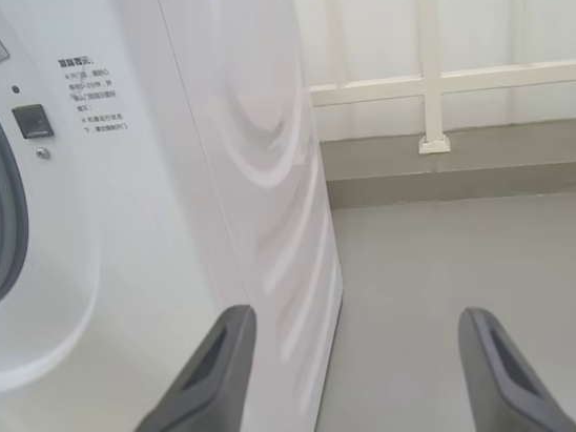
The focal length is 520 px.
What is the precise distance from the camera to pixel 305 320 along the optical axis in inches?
24.68

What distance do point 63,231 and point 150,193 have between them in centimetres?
10.0

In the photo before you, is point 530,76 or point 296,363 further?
point 530,76

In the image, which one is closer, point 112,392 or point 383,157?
point 112,392

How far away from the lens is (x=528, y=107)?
122.7cm

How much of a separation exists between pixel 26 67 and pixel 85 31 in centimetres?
6.6

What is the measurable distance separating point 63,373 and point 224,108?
0.884 ft

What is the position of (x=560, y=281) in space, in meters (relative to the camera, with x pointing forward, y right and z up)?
(0.790, 0.442, -0.104)

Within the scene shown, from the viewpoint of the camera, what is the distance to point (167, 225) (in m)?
0.36

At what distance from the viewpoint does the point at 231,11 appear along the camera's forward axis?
45.0 centimetres

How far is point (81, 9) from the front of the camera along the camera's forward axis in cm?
30.8

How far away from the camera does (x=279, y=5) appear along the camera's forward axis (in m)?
0.58

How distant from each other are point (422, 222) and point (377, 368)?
0.41 meters

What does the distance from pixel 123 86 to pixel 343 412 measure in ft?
1.65

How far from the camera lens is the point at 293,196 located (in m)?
0.61

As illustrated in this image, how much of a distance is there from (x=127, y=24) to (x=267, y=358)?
304 mm

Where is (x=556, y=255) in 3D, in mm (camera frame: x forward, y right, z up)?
(850, 465, -68)

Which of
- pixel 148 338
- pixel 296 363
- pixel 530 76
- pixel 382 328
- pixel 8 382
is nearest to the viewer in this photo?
pixel 148 338

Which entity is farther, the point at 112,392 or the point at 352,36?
the point at 352,36

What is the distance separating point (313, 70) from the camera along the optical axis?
123.9cm

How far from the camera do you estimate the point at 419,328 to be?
2.518 feet

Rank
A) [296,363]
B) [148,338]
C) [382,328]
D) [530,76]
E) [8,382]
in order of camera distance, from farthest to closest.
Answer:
[530,76]
[382,328]
[296,363]
[8,382]
[148,338]

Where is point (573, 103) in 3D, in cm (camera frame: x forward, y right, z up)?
(120.1, 67.9, 26.9)
